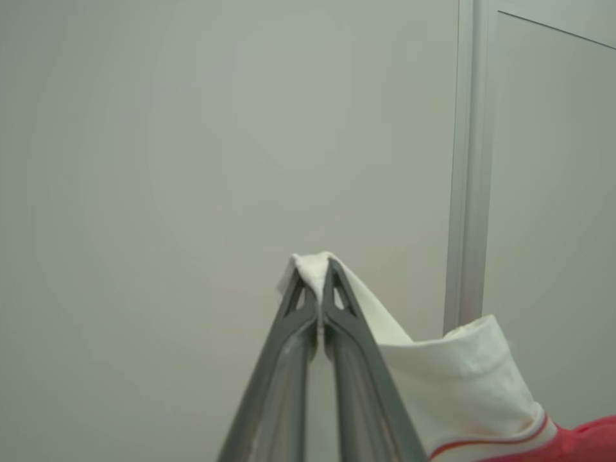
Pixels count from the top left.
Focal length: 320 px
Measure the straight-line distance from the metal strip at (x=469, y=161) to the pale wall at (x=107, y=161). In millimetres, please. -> I'd say 442 millimetres.
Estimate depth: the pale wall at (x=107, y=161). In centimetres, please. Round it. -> 32 centimetres or so.
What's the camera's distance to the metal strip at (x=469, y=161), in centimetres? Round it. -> Approximately 44 centimetres.
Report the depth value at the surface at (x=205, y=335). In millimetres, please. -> Roughly 344 millimetres from the viewpoint.
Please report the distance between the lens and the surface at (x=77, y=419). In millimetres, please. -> Roughly 315 millimetres from the viewpoint.
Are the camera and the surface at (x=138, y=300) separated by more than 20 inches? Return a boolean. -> false
